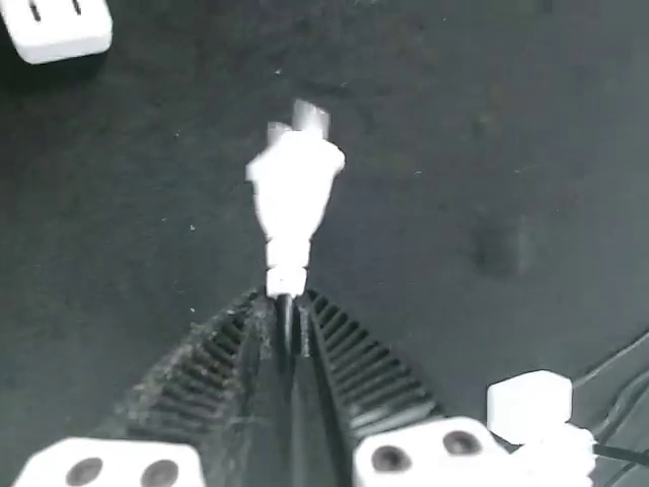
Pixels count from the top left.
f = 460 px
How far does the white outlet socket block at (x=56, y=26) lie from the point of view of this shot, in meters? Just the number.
0.150
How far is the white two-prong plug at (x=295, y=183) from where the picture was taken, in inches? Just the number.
5.0
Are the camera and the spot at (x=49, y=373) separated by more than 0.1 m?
Yes.
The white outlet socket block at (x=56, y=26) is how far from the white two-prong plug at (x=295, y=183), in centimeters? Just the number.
9.8
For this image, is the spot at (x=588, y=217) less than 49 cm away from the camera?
Yes.
